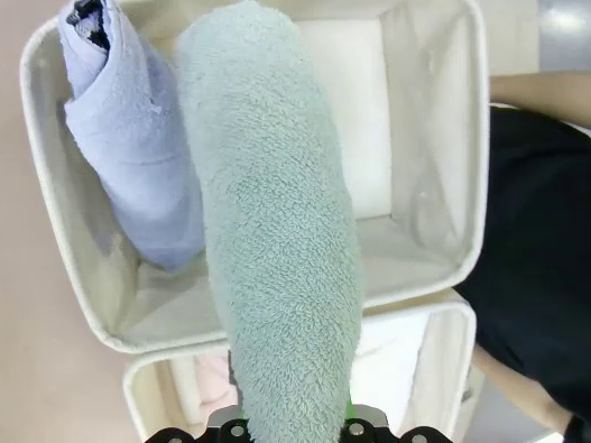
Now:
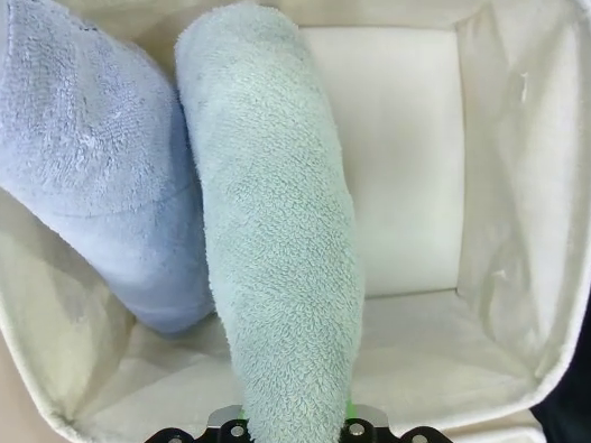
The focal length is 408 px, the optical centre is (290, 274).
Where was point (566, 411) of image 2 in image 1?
[494, 309]
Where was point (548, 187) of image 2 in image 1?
[450, 129]
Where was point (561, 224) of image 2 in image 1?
[461, 153]
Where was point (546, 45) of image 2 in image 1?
[446, 32]
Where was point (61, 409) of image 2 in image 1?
[105, 325]
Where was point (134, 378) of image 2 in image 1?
[153, 300]
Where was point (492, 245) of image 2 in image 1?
[415, 175]
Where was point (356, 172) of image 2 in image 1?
hidden
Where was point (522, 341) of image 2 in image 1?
[444, 242]
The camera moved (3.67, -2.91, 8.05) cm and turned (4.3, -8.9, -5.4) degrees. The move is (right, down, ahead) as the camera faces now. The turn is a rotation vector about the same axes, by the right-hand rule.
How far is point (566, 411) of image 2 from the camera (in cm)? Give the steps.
Same point in image 1: (494, 309)
Lens distortion: too large to triangulate
Depth by eye ≈ 29.5 cm
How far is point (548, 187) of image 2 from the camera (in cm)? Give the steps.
Same point in image 1: (450, 129)
Lens distortion: too large to triangulate
Depth by eye ≈ 17.3 cm
